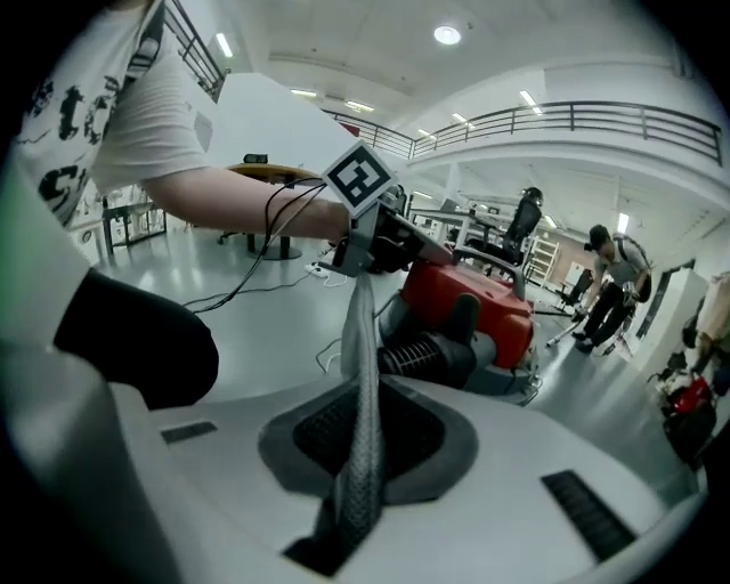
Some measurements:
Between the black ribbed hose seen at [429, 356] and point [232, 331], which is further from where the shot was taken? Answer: point [232, 331]
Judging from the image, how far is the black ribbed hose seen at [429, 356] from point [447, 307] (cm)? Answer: approx. 8 centimeters
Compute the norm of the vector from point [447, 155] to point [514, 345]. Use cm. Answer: approx. 546 centimeters
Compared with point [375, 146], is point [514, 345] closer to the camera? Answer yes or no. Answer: yes
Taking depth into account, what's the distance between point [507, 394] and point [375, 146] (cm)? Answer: approx. 711 centimeters
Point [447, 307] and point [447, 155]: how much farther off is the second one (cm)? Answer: approx. 350 centimeters
